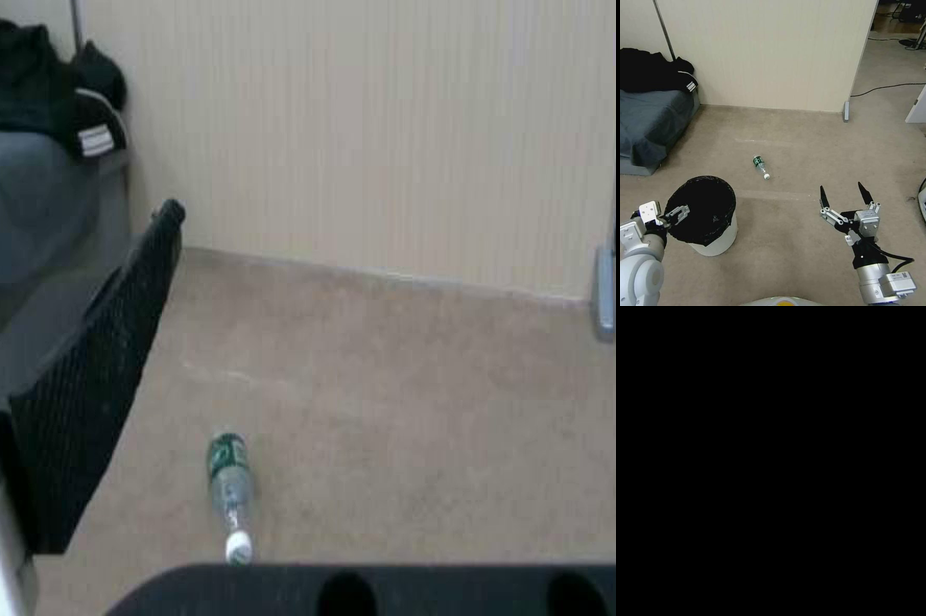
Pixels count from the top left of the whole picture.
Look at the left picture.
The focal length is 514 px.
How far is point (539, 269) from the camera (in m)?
1.19
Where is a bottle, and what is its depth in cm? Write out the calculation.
Position in the image: (231, 490)
Edge pixels: (212, 500), (252, 496)
Span in pixels = √((252 - 212)² + (500 - 496)²) = 40 px
True span ≈ 5.3 cm
Distance = focal length · true span / span in pixels = 514 · 5.3 / 40 = 68.1 cm
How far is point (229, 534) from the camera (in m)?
0.64
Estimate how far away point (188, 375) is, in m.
0.95
